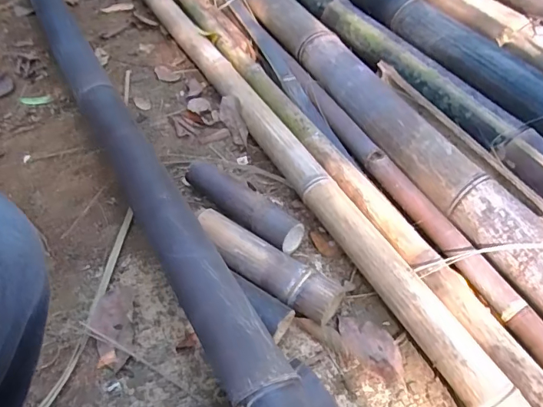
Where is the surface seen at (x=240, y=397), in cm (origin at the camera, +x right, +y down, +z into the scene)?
(-3.2, 19.5, 45.2)

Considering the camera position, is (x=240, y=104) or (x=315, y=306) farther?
(x=240, y=104)

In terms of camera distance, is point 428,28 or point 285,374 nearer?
point 285,374

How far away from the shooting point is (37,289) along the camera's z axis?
1.032 ft

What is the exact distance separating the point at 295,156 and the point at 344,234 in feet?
0.617

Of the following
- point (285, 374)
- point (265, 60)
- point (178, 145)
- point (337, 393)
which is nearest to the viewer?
point (285, 374)

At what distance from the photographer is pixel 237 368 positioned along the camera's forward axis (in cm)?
46.7

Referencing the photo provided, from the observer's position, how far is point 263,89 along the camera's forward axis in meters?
0.914

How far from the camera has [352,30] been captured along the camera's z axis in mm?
1062

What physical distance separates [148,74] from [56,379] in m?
0.722

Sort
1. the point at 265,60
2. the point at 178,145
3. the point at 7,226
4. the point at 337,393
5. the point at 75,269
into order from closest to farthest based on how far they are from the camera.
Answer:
the point at 7,226, the point at 337,393, the point at 75,269, the point at 178,145, the point at 265,60

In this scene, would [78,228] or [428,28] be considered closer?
[78,228]

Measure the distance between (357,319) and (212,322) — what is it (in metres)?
0.257

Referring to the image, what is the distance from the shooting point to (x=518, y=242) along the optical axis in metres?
0.663

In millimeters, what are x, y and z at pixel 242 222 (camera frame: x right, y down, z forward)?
(-50, 32, 754)

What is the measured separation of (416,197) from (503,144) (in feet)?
0.620

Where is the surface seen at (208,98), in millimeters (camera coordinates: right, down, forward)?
(-140, -232, 991)

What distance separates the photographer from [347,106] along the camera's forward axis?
91.0 cm

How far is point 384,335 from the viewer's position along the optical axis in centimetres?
65.5

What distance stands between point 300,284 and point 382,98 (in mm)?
433

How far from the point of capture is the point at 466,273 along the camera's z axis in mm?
694

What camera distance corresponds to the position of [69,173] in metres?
0.843

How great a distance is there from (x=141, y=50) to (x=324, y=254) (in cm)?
74.3
